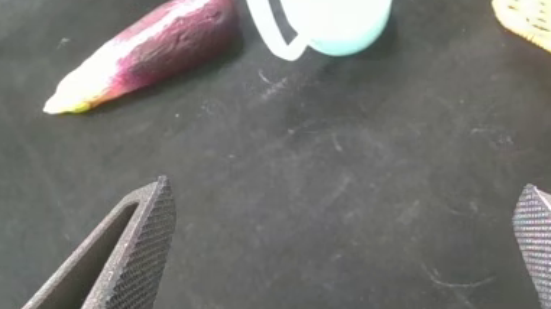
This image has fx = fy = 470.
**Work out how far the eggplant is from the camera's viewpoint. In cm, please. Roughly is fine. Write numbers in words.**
Thirty-three centimetres

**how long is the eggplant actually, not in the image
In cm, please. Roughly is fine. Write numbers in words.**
Seventeen centimetres

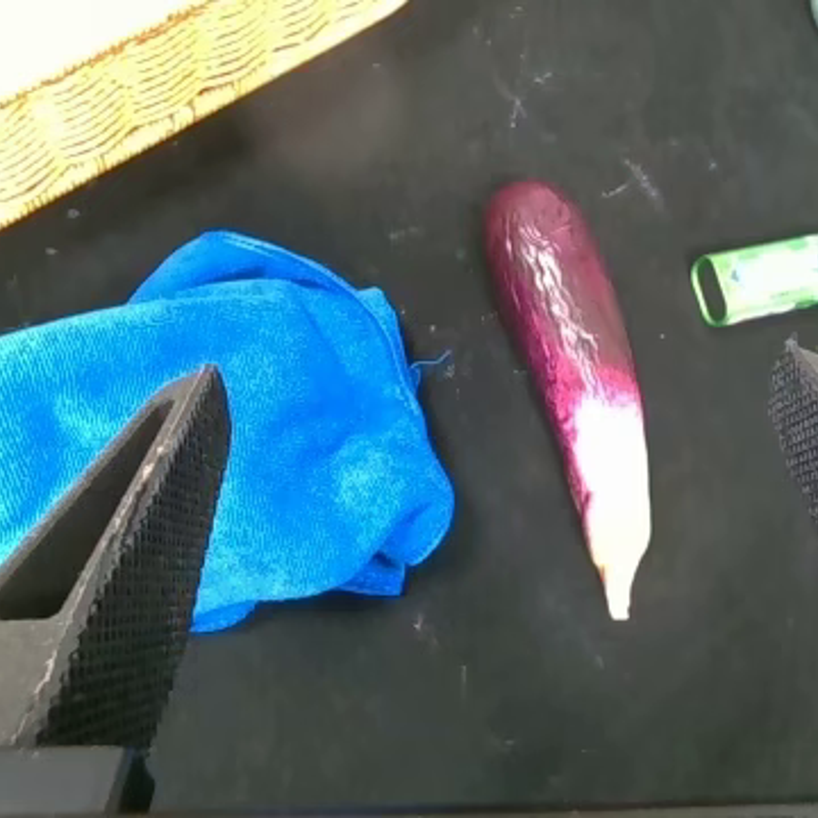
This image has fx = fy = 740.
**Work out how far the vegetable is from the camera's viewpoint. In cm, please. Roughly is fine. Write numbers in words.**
Twenty-eight centimetres

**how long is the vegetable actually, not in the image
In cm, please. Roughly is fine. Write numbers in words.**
Fifteen centimetres

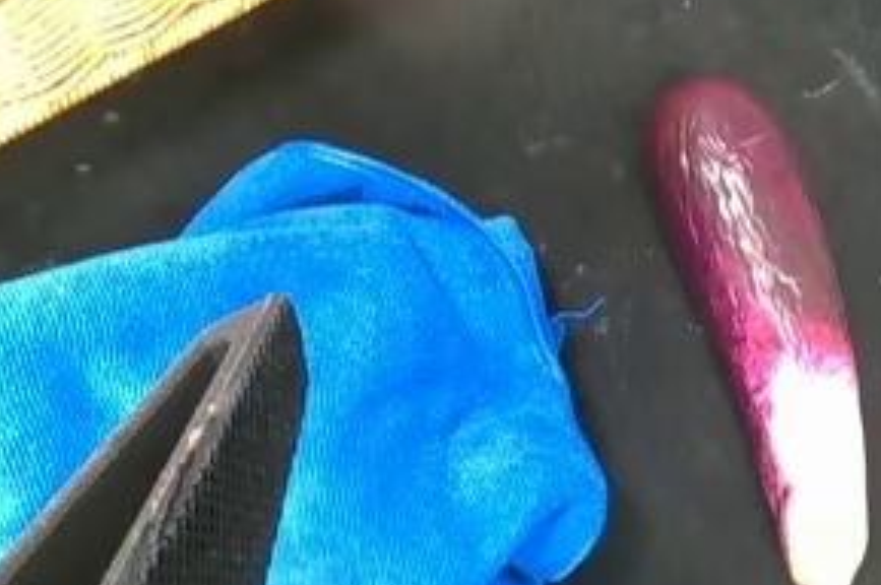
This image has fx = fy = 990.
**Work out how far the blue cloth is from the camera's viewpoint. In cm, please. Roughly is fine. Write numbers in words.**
Twenty-four centimetres

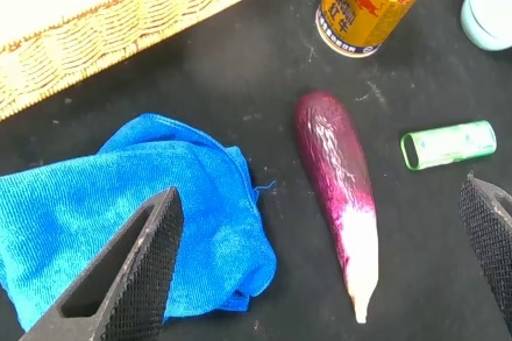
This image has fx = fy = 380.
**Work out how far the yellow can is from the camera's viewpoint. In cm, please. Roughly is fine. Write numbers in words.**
Thirty centimetres

